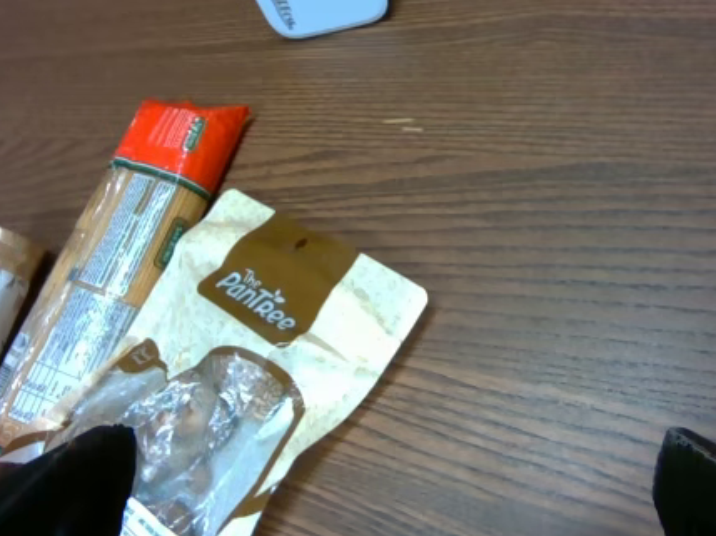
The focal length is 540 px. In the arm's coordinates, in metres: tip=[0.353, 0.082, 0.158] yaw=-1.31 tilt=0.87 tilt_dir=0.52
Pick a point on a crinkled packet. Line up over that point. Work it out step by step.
Crinkled packet: at (274, 321)
Where the gripper would land: (501, 475)
Gap right in the picture ≈ -0.107 m
Gap up in the picture ≈ 0.073 m
Picture right, in the arm's axes = (cos(yaw), sin(yaw)) = (cos(-1.31), sin(-1.31)) = (0.258, -0.966)
Picture up, in the arm's axes = (-sin(yaw), cos(yaw)) = (0.966, 0.258)
Move = gap right * picture right + gap up * picture up = -0.107 * (0.258, -0.966) + 0.073 * (0.966, 0.258) = (0.043, 0.122) m
Target = tip + move = (0.353, 0.082) + (0.043, 0.122) = (0.396, 0.204) m
Length of the move = sqrt(0.043^2 + 0.122^2) = 0.129 m
Lined up before the move (within 0.02 m)? 0.129 >= 0.02, so no
